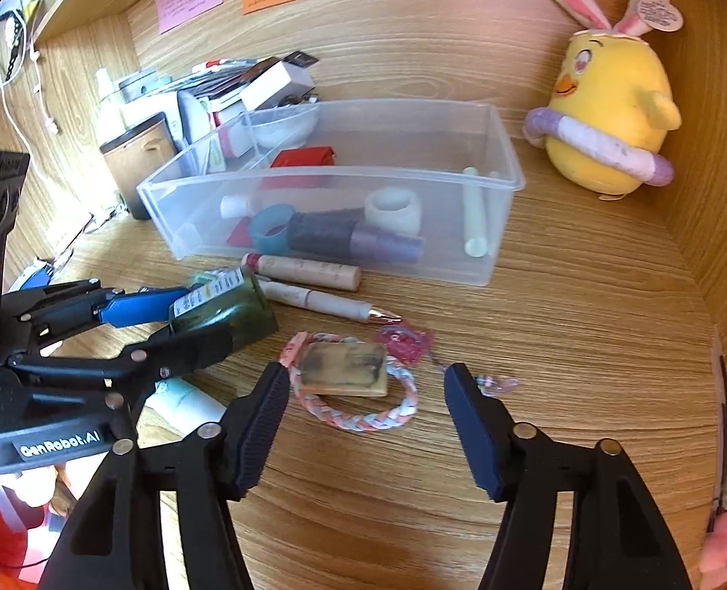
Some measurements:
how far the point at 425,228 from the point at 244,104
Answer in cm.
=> Roughly 34.6 centimeters.
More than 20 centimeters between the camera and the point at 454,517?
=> No.
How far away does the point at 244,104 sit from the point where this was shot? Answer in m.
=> Roughly 0.340 meters.
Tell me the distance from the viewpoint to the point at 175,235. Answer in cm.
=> Roughly 22.0 centimeters.
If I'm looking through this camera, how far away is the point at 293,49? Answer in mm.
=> Roughly 322 millimeters.
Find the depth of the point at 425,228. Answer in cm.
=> Roughly 15.9 centimeters.
